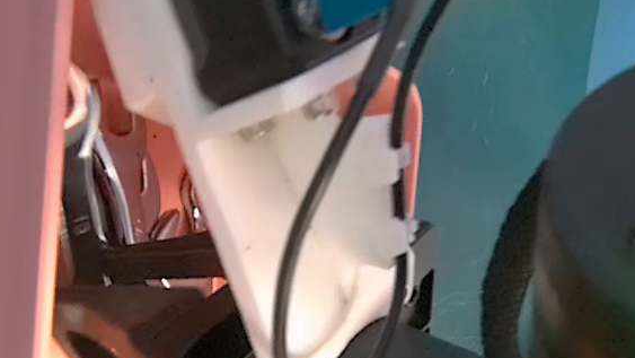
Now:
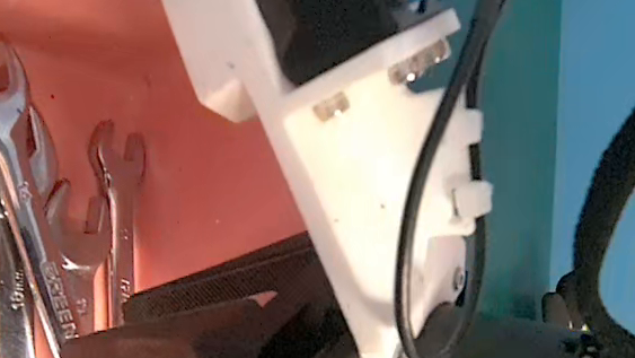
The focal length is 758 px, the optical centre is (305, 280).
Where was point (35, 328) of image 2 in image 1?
hidden
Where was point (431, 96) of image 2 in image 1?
moved
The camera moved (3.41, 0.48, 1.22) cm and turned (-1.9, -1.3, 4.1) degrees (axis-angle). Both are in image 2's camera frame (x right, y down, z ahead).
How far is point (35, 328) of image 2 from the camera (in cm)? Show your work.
In image 1: hidden, so can't triangulate
Depth by eye ≈ 25.6 cm
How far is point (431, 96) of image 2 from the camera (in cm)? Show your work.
In image 1: it moved, so can't triangulate
Depth by eye ≈ 15.4 cm
